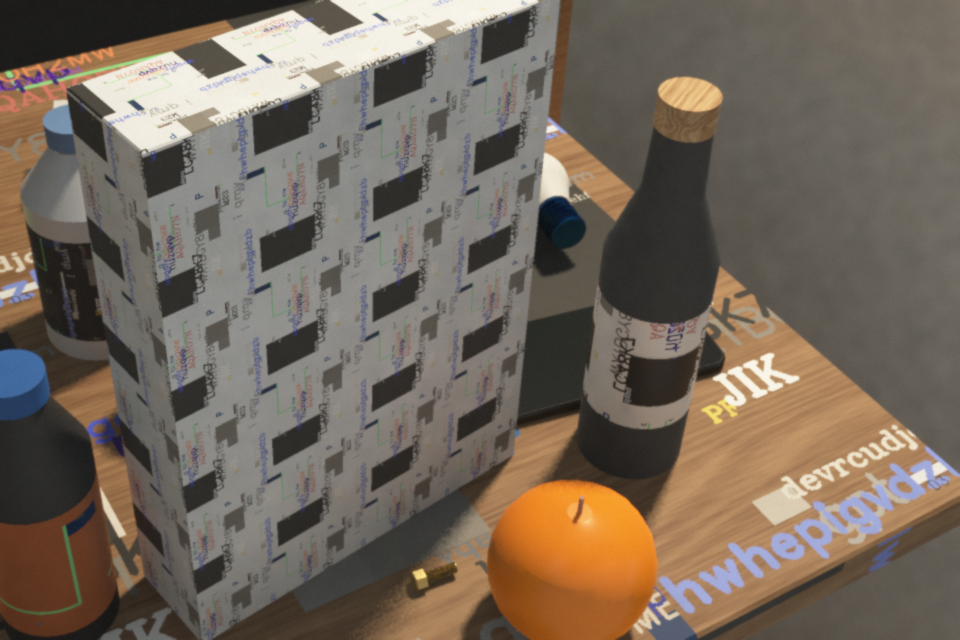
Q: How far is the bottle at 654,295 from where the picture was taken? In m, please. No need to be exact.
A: 0.69 metres
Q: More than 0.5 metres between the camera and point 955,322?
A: yes
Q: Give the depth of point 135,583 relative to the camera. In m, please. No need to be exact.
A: 0.70 metres
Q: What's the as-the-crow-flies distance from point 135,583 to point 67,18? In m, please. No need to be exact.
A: 0.61 metres
